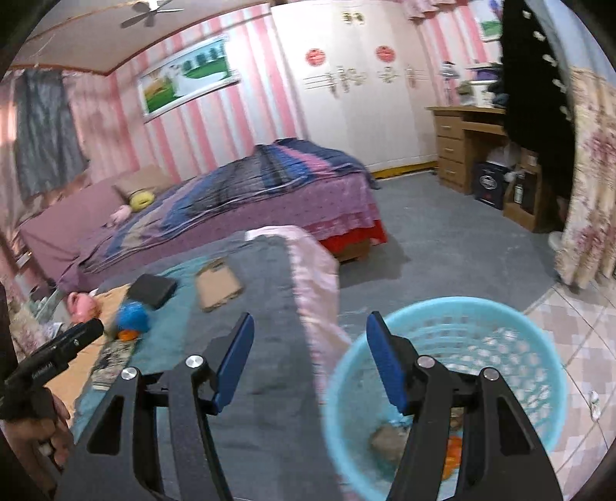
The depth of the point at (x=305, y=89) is 185.0 cm.
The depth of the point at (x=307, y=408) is 19.0 cm.
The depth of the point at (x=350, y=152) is 219.6 cm.
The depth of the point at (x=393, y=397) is 7.1 cm.
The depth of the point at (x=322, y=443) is 15.5 cm.
